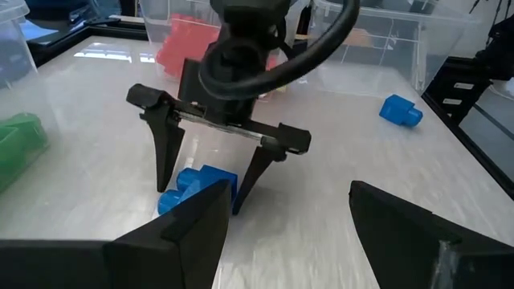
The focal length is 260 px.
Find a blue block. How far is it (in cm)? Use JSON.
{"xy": [398, 111], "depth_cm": 41.4}
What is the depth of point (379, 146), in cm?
37.4
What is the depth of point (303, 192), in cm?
29.5
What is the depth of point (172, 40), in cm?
40.7
